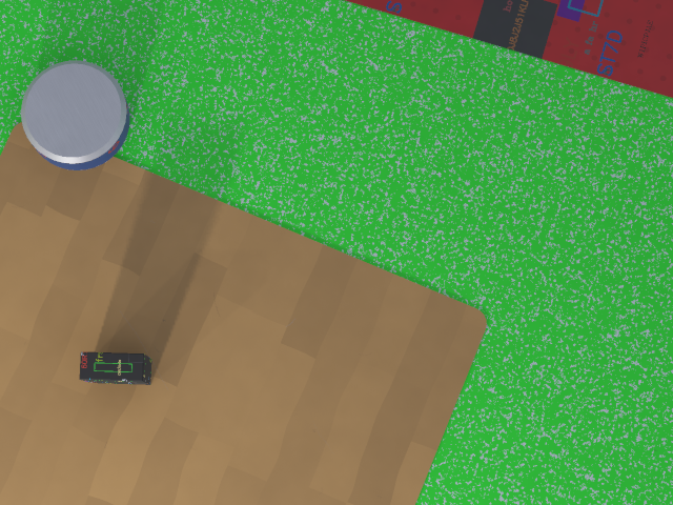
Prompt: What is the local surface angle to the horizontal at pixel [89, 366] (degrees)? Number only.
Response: 0

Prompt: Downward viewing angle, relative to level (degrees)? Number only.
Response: 81

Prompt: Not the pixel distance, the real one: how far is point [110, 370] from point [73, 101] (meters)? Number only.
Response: 0.222

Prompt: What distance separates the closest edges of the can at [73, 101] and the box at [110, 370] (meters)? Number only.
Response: 0.153

